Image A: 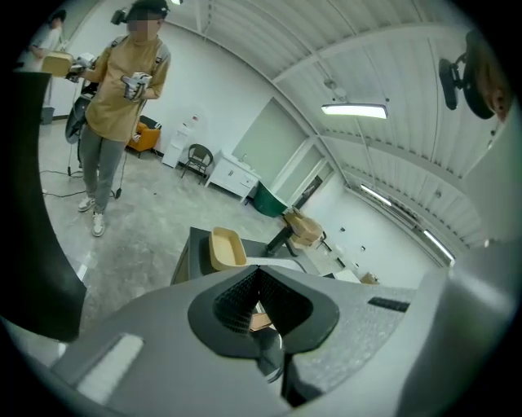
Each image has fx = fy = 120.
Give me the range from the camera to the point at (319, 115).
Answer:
~8.0 feet
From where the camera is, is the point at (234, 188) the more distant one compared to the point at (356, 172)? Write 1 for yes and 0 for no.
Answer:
0
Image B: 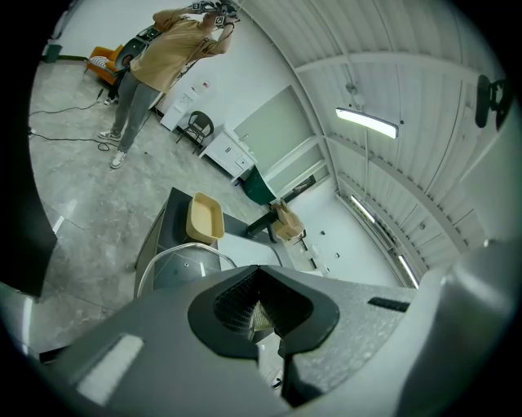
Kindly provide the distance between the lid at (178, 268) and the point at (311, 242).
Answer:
~17.4 feet
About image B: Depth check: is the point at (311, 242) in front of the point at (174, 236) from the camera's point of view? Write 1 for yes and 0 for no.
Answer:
0
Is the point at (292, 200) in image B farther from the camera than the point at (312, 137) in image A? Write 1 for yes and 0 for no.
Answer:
1
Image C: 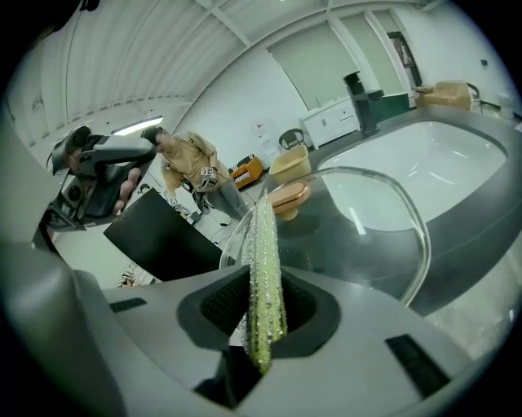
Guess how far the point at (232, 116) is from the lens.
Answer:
~8.4 feet
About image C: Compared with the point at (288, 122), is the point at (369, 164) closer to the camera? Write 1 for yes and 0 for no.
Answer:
1
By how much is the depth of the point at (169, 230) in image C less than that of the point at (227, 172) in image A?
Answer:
6.4 feet
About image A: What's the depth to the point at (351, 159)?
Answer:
~10.1 feet
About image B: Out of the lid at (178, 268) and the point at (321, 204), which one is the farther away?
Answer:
the point at (321, 204)
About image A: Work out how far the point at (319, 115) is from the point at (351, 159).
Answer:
~5.5 feet
